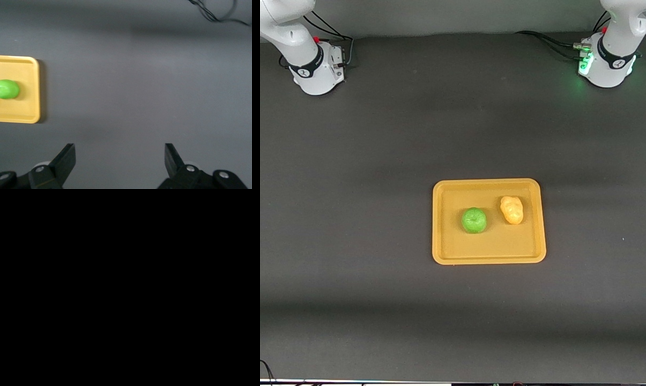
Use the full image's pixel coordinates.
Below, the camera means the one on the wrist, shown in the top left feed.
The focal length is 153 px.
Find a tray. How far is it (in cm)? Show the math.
Position in the image: (33, 90)
Edge pixels: (20, 56), (20, 122)
Size in pixels = 122 − 56 = 66 px
Real size ≈ 26.6 cm
Depth = focal length × real size ÷ size in pixels = 153 × 26.6 ÷ 66 = 61.7 cm
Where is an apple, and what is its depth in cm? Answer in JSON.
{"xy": [8, 89], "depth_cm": 56.4}
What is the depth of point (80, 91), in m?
0.622
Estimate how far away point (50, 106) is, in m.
0.633
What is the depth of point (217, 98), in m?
0.610
